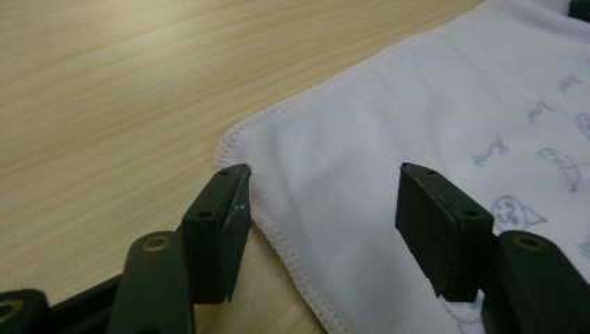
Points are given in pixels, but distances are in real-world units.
pixel <59, 57> ↔ pixel <71, 27> distance: 2.1 centimeters
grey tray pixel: no grey tray in this image
straight-line distance pixel <365, 309> to the towel at <419, 117>: 10.3 centimeters
pixel <82, 48> distance from pixel <184, 21>: 5.1 centimeters
